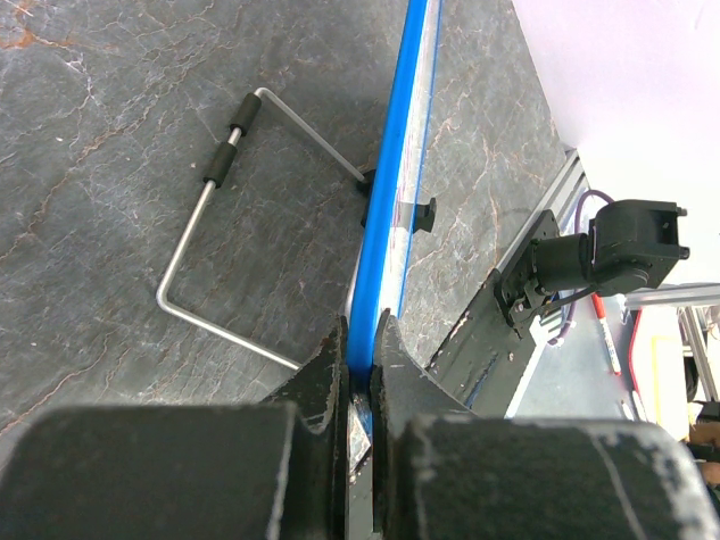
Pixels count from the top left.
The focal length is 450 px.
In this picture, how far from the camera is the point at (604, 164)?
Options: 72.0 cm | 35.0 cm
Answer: 72.0 cm
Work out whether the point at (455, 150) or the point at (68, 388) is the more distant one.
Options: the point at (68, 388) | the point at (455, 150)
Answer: the point at (455, 150)
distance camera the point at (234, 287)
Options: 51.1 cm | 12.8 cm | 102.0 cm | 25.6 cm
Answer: 25.6 cm
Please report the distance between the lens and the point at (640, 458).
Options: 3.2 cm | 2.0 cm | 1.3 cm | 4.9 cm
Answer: 3.2 cm
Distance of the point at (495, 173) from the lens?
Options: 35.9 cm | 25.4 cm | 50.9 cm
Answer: 50.9 cm
